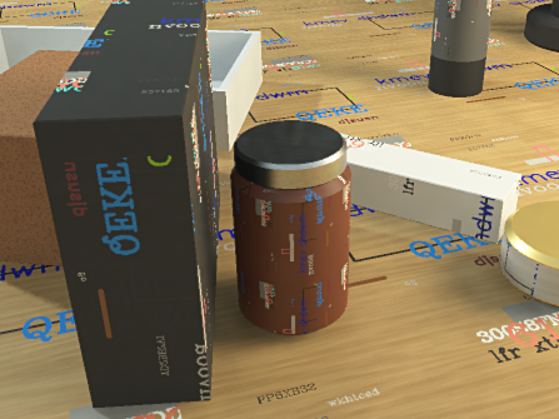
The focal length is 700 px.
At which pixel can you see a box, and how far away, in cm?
(432, 188), 50.5 cm

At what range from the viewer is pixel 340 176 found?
1.250ft

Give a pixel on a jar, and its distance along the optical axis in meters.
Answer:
[292,225], 0.372 meters

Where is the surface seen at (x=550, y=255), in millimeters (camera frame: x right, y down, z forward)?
(166, 28, 421)

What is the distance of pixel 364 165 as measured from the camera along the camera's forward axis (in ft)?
1.74

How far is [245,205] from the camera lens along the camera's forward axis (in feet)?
1.24

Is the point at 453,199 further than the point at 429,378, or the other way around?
the point at 453,199

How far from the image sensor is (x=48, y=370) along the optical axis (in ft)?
1.31

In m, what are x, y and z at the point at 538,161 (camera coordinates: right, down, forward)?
(0.229, -0.042, 0.608)

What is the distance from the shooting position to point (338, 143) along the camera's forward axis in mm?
381

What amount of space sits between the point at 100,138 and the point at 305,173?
4.36 inches

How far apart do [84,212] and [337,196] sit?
0.13 metres

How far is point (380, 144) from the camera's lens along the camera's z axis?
0.56 metres

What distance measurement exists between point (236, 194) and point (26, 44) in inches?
21.20

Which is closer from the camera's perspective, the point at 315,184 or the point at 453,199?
the point at 315,184

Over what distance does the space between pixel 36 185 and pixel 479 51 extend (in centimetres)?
47.9

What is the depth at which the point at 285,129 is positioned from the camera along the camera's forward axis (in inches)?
15.69

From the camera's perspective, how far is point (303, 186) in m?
0.36
